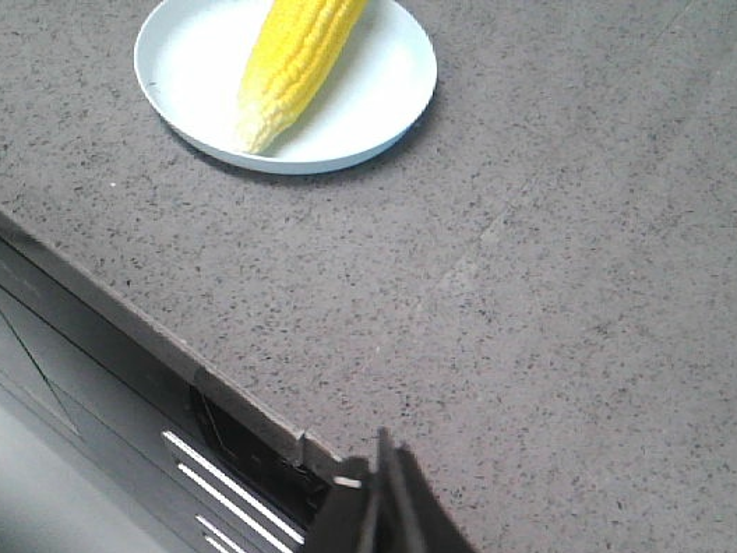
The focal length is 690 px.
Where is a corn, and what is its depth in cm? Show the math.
Position in the image: (303, 38)
Endpoints: (253, 50), (320, 84)
Size in pixels = sqrt((320 - 253)**2 + (84 - 50)**2) = 75 px
Actual size ~ 4.2 cm
Depth = focal length * actual size / size in pixels = 690 * 4.2 / 75 = 38.6 cm
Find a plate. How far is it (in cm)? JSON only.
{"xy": [194, 42], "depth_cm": 44.6}
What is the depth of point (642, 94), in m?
0.473
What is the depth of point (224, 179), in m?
0.394
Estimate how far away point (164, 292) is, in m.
0.349
